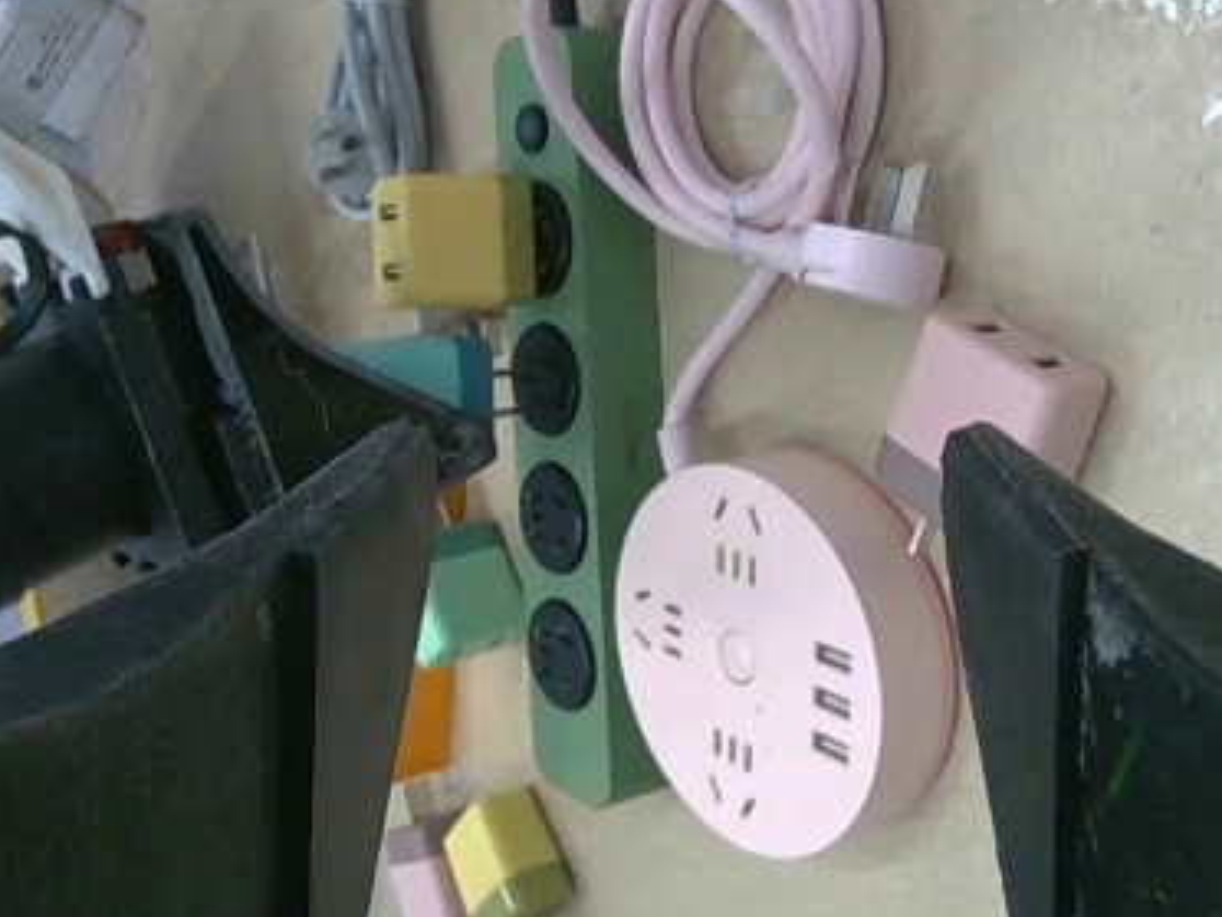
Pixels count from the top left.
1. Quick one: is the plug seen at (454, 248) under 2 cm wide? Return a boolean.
False
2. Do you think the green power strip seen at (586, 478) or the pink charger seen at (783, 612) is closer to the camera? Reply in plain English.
The green power strip seen at (586, 478) and the pink charger seen at (783, 612) differ in depth, and the closer of them is the pink charger.
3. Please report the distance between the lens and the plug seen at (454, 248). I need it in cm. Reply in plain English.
From the viewpoint of this photo, the plug seen at (454, 248) is 38.9 cm away.
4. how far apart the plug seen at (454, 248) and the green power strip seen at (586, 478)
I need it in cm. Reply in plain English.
The Euclidean distance from the plug seen at (454, 248) to the green power strip seen at (586, 478) measures 8.2 cm.
